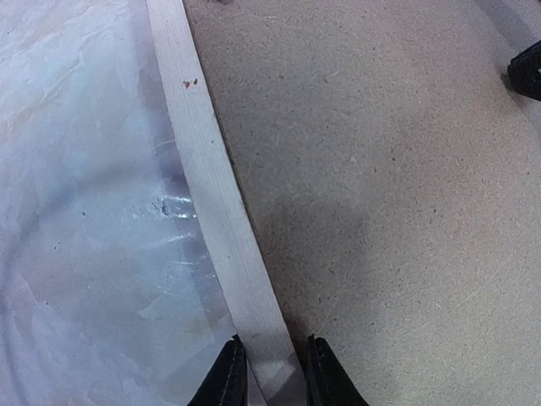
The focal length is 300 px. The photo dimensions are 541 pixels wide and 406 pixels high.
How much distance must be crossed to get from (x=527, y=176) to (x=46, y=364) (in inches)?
10.06

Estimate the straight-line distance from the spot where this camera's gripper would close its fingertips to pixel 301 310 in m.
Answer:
0.018

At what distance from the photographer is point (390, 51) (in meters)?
0.117

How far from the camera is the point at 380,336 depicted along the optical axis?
0.337 ft

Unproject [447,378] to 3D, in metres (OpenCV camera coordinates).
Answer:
(0.078, 0.078, 0.101)

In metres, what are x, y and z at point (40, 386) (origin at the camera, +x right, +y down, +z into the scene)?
(-0.112, 0.088, 0.094)

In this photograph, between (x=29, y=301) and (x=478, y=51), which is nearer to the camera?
(x=29, y=301)

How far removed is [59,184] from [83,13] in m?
0.098

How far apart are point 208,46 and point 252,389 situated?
0.139 metres

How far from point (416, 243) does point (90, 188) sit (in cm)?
13.3

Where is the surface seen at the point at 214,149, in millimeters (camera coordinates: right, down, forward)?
(-18, -18, 95)

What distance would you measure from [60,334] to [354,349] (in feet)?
0.408

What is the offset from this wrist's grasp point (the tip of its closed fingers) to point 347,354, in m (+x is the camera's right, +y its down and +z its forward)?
(0.028, 0.007, 0.007)

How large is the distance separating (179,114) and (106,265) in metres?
0.066

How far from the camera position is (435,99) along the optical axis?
0.379ft

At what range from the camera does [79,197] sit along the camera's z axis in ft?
0.353

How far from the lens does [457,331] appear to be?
0.340 feet

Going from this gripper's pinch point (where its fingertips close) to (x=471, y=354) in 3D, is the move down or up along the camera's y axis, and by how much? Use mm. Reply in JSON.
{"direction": "down", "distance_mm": 18}

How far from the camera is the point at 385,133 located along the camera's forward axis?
112mm

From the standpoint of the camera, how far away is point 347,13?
118mm

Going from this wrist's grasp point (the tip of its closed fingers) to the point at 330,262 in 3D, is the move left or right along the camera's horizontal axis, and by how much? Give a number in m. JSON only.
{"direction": "right", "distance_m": 0.020}

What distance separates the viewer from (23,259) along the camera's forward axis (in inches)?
4.01

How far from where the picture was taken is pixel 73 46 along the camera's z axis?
4.56 inches
